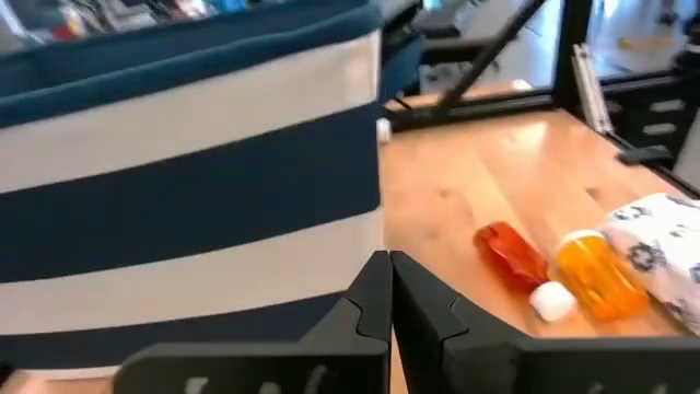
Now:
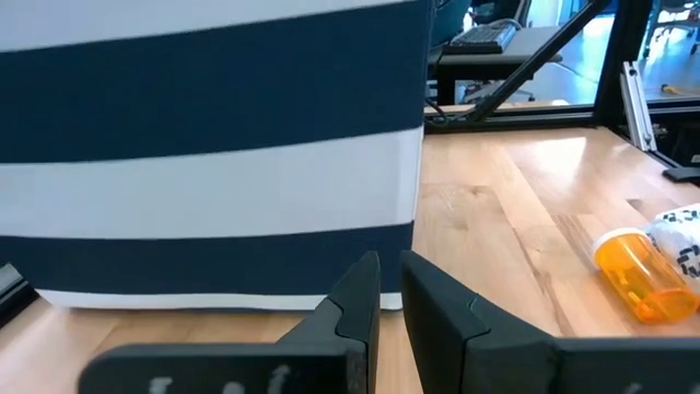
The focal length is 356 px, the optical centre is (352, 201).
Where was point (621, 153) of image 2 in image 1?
[578, 137]
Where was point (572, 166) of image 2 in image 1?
[534, 156]
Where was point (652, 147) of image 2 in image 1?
[606, 127]
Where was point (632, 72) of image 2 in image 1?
[583, 55]
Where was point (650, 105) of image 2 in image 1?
[603, 82]
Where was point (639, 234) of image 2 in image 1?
[595, 236]
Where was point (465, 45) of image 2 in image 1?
[423, 31]
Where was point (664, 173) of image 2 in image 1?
[618, 157]
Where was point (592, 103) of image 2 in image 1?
[549, 85]
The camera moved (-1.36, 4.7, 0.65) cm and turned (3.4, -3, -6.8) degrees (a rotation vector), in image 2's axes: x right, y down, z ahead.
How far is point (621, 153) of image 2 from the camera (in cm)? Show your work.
Match in image 1: (578, 137)
Lens distortion: small
Corrected for the turn = (578, 137) rotated by (-3.4, 3, 6.8) degrees = (608, 186)
Shift in y = 186 − 153 = 33 px
Pixels from centre = 186 − 201 = -15 px
Depth = (focal length × move down − pixels from centre × move ahead) ÷ shift = (356 × 4.7 − (-15) × 0.65) ÷ 33 = (1673.2 − (-9.75)) ÷ 33 = 1682.95 ÷ 33 = 51.0 cm
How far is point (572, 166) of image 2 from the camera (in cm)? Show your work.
Match in image 1: (534, 156)
Lens distortion: small
Corrected for the turn = (534, 156) rotated by (-3.4, 3, 6.8) degrees = (560, 200)
Shift in y = 200 − 166 = 34 px
Pixels from centre = 200 − 201 = -1 px
Depth = (focal length × move down − pixels from centre × move ahead) ÷ shift = (356 × 4.7 − (-1) × 0.65) ÷ 34 = (1673.2 − (-0.65)) ÷ 34 = 1673.85 ÷ 34 = 49.2 cm
